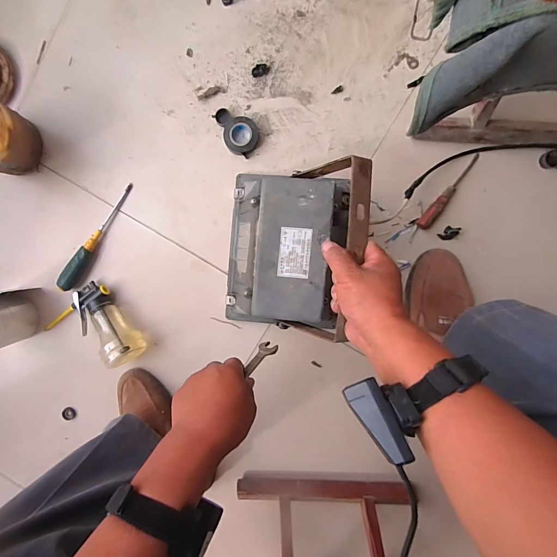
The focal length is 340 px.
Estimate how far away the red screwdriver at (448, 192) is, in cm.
55.7
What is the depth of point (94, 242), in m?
0.601
